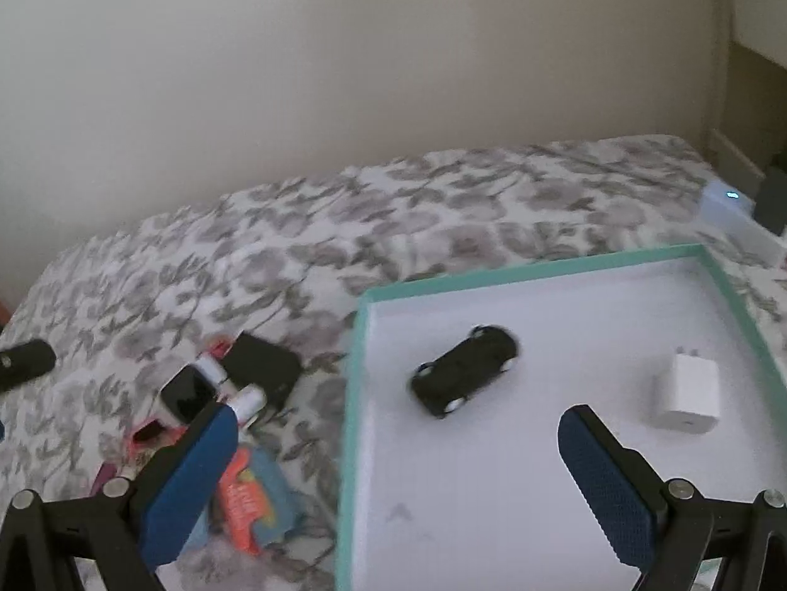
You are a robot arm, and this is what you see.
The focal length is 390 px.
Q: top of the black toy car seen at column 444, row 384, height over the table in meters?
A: It reaches 0.028 meters.
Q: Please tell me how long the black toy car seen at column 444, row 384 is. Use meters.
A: Estimated 0.072 meters.
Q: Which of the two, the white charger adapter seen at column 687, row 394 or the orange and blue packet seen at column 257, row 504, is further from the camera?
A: Looks like the orange and blue packet.
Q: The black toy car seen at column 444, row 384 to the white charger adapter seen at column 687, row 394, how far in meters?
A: Around 0.152 meters, point to point.
